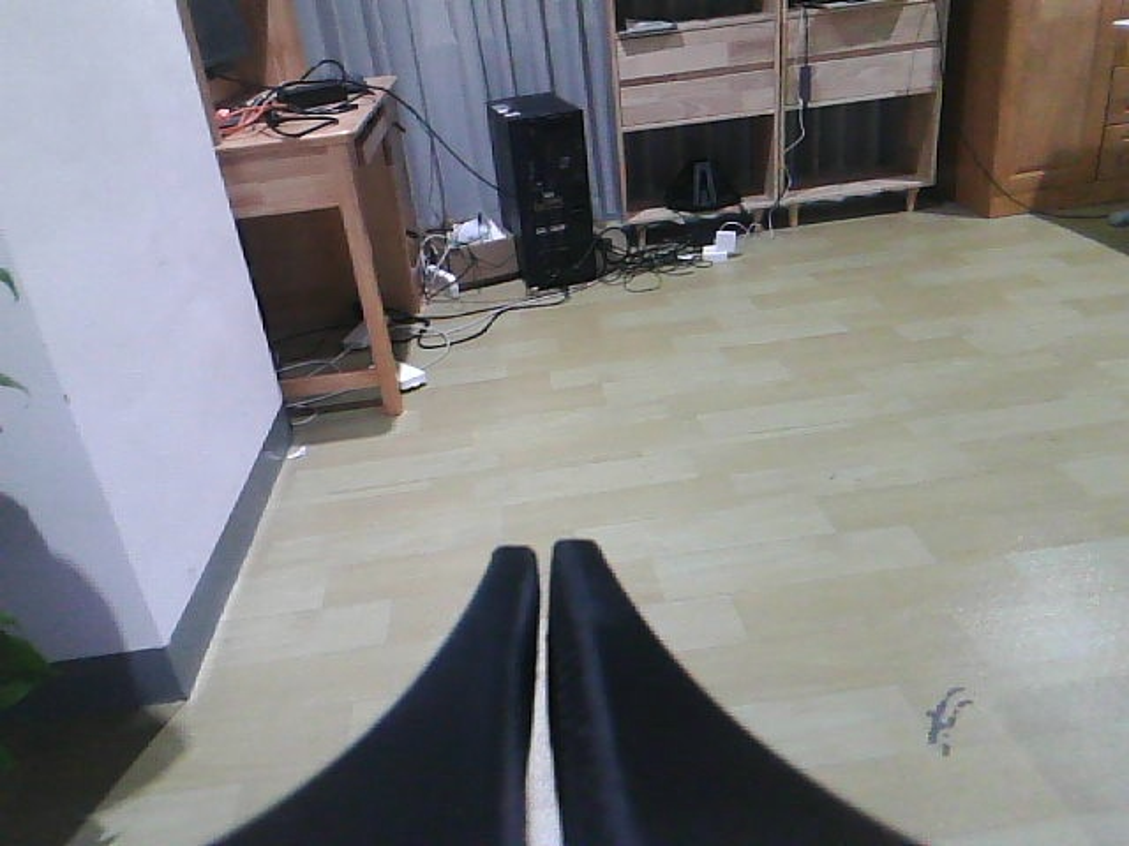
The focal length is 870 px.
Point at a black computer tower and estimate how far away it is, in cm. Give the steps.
Location: (538, 185)
Edge pixels: (534, 96), (556, 288)
Apparent span = sqrt((556 - 534)^2 + (288 - 96)^2) = 193 px
Physical span: about 65.8 cm
Distance = focal length * physical span / apparent span = 870 * 65.8 / 193 = 296.6 cm
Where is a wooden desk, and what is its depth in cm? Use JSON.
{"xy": [309, 168], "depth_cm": 200.3}
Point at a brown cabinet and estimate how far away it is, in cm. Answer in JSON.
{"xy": [1041, 97], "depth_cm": 302.7}
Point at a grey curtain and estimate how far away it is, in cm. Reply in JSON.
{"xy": [457, 55], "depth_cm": 335.8}
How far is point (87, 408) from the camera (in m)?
1.24
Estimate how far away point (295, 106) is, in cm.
228.5
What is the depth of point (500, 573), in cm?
10.4
